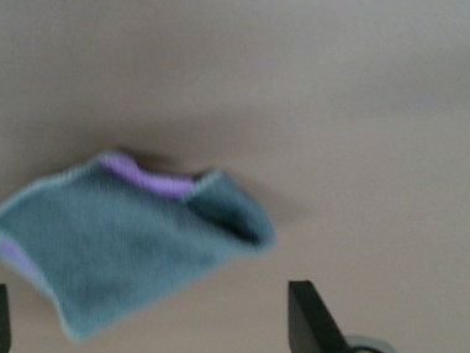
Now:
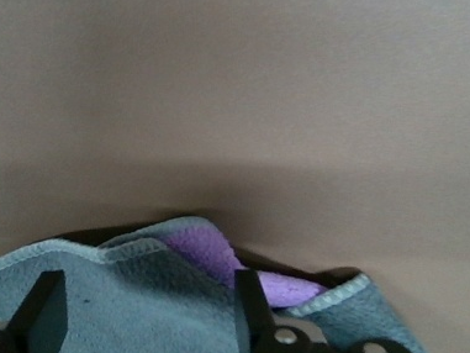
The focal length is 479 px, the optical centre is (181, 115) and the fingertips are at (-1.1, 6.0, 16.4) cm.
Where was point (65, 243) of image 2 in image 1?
[45, 180]
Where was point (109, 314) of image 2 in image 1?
[80, 219]
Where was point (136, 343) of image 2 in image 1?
[97, 239]
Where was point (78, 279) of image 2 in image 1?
[56, 202]
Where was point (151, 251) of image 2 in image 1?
[93, 172]
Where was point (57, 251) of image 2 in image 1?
[40, 187]
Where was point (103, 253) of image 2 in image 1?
[67, 178]
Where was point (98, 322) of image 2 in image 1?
[73, 231]
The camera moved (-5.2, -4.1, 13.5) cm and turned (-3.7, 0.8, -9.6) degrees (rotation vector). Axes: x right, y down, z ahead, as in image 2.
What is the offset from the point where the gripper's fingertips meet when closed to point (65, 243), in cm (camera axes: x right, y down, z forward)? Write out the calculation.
In image 1: (45, 180)
Lens distortion: small
Corrected for the turn = (45, 180) rotated by (3.7, -0.8, 9.6) degrees = (32, 125)
Parallax in y = 125 - 243 = -118 px
Pixels from centre = 125 - 115 = 10 px
Depth = (focal length * move down - pixels from centre * move ahead) / parallax = (479 * (-4.1) - 10 * 13.5) / (-118) = (-1963.9 - 135) / (-118) = -2098.9 / (-118) = 17.8 cm
Right of the camera = (x - centre x) * depth / focal length = (65 - 181) * 17.8 / 479 = -4.3 cm
Down from the camera = (y - centre y) * depth / focal length = (243 - 115) * 17.8 / 479 = 4.8 cm
Offset = (right, down, depth) - fingertips = (-4.3, 4.8, 17.8) - (-1.1, 6.0, 16.4) = (-3.2, -1.2, 1.4) cm
Is that point where the fingertips would close? no
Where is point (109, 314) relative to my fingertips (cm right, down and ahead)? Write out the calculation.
In image 1: (80, 219)
Lens distortion: small
Corrected for the turn = (80, 219) rotated by (3.7, -0.8, 9.6) degrees = (61, 169)
Parallax in y = 169 - 314 = -145 px
Pixels from centre = 169 - 115 = 54 px
Depth = (focal length * move down - pixels from centre * move ahead) / parallax = (479 * (-4.1) - 54 * 13.5) / (-145) = (-1963.9 - 729) / (-145) = -2692.9 / (-145) = 18.6 cm
Right of the camera = (x - centre x) * depth / focal length = (109 - 181) * 18.6 / 479 = -2.8 cm
Down from the camera = (y - centre y) * depth / focal length = (314 - 115) * 18.6 / 479 = 7.7 cm
Offset = (right, down, depth) - fingertips = (-2.8, 7.7, 18.6) - (-1.1, 6.0, 16.4) = (-1.7, 1.7, 2.2) cm
Is that point where the fingertips would close? no
